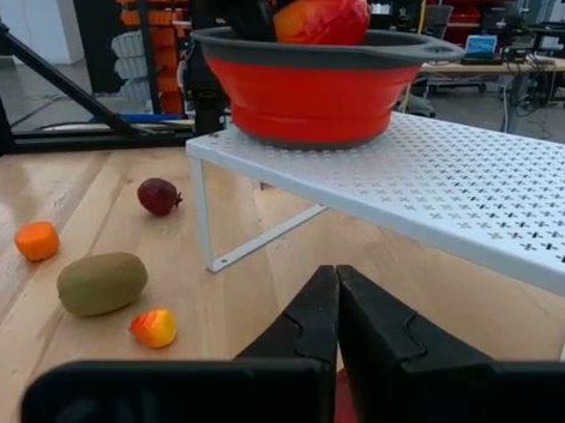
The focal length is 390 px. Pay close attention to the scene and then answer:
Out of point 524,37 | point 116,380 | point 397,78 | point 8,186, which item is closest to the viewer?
point 116,380

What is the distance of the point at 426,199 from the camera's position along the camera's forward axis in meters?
0.233

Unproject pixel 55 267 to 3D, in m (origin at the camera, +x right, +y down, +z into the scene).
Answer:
(-0.230, 0.057, 0.400)

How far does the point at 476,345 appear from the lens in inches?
11.98

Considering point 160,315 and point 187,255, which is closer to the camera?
point 160,315

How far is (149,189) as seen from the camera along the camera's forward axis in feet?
1.588

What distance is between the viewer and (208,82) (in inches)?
26.68

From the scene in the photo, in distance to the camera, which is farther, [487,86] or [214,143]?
[487,86]

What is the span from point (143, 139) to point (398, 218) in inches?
24.10

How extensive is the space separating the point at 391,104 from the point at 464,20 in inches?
193.00

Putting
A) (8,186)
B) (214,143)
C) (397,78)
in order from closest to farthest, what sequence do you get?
(397,78) → (214,143) → (8,186)

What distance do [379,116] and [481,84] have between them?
16.759ft

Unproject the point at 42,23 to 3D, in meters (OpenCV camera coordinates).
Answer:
(-2.846, -2.236, 4.692)

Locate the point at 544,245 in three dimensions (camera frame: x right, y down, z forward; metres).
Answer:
(0.129, 0.017, 0.186)

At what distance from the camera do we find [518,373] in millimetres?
33

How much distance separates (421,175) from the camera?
0.264m

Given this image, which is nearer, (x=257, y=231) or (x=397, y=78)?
(x=397, y=78)

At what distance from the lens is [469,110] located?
3774 millimetres

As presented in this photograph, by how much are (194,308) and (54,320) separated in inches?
4.58

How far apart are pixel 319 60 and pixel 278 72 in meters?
0.027

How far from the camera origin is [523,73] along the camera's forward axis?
7.689 ft

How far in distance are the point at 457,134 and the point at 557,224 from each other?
0.535 feet

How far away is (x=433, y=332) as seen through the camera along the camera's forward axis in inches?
2.54
